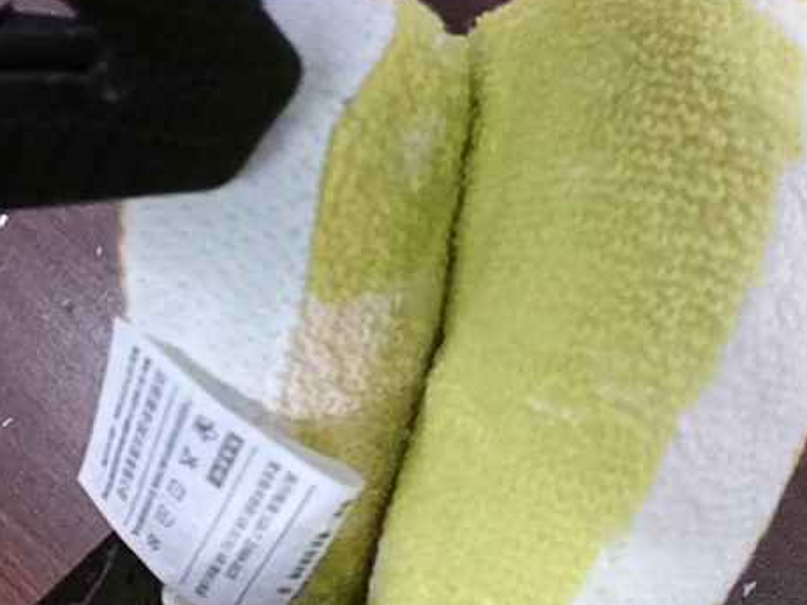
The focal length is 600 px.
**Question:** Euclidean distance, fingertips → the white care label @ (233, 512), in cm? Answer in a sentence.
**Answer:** The separation between the fingertips and the white care label @ (233, 512) measures 4.2 cm.

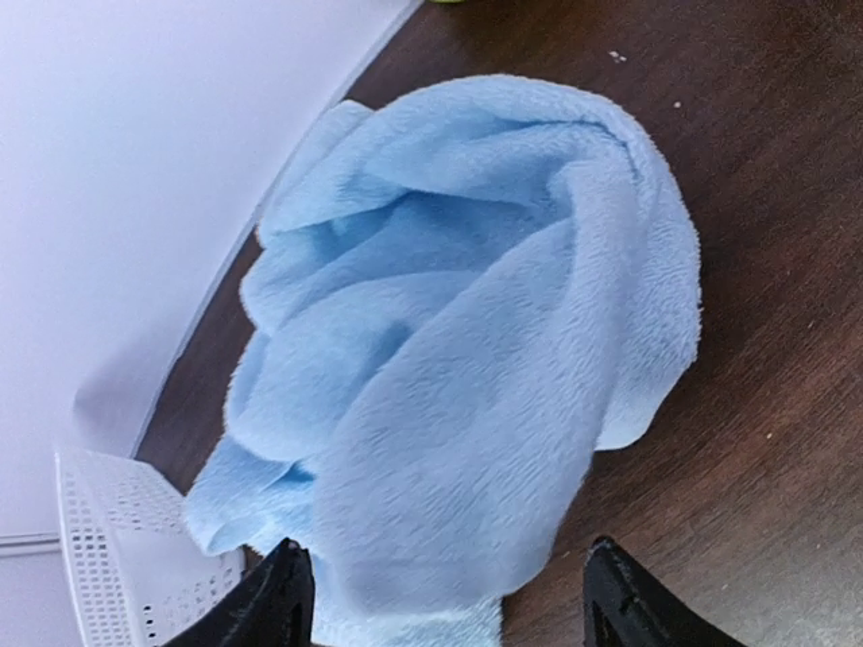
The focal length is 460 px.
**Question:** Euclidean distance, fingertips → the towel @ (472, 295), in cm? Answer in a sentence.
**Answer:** The separation between the fingertips and the towel @ (472, 295) measures 6.6 cm.

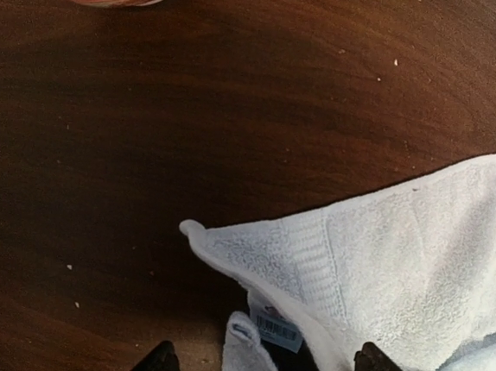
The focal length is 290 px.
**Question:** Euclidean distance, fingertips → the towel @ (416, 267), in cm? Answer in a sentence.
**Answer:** The separation between the fingertips and the towel @ (416, 267) measures 11.8 cm.

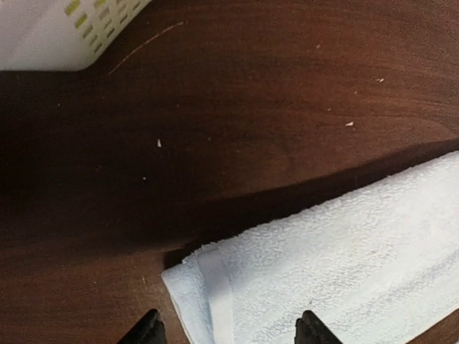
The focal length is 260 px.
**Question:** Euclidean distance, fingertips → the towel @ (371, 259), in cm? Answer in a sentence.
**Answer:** The separation between the fingertips and the towel @ (371, 259) measures 11.4 cm.

